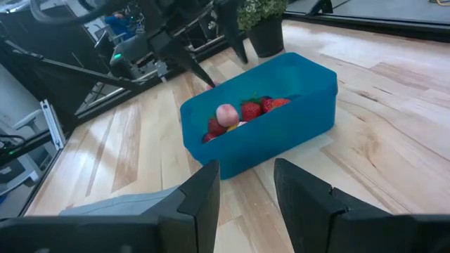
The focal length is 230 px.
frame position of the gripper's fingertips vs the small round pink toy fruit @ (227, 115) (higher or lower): lower
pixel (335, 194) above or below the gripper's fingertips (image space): below
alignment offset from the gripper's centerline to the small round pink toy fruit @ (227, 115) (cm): 1 left, 4 down
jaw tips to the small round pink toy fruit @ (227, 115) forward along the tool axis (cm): 21
